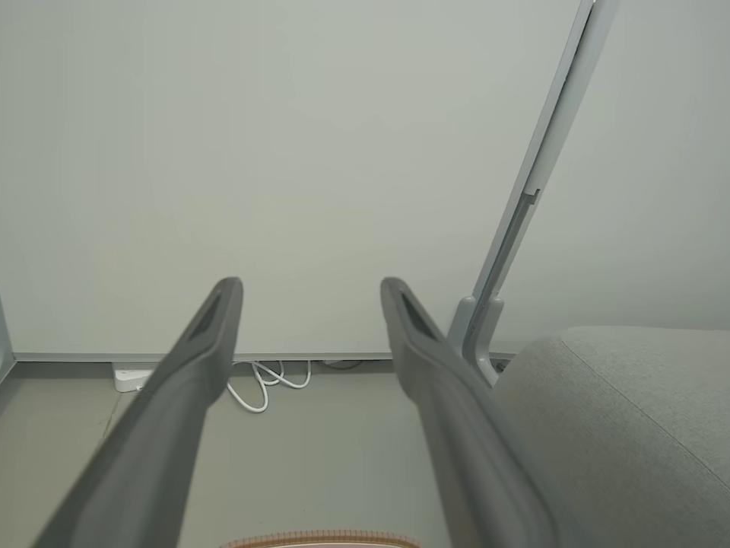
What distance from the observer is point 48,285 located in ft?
1.93

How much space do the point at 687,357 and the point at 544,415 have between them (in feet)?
0.71

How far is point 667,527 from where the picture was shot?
40.2 cm

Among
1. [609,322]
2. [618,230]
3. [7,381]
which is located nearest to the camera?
[7,381]

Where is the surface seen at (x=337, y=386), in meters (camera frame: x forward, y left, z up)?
(0.872, 0.064, -0.261)

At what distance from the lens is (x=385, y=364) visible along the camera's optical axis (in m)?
0.98

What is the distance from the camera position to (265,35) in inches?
20.68

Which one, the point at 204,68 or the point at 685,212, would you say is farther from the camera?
the point at 685,212

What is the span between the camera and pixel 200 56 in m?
0.51

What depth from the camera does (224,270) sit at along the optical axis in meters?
0.68

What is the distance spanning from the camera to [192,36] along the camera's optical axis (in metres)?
0.50

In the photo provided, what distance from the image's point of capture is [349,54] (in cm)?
57.5

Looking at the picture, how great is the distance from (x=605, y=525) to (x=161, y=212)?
0.75 metres

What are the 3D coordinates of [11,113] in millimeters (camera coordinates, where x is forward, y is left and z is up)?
(462, 510, 232)

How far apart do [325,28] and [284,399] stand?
0.70 m

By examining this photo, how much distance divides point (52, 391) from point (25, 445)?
12.6cm

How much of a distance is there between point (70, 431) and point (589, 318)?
4.013 feet

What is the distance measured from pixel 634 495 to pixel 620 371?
0.15 m

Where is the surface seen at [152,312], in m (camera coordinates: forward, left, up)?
(0.671, 0.403, -0.074)

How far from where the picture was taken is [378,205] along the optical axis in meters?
0.71

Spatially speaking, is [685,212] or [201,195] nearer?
[201,195]

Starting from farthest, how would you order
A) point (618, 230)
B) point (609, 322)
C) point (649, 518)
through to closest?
1. point (609, 322)
2. point (618, 230)
3. point (649, 518)
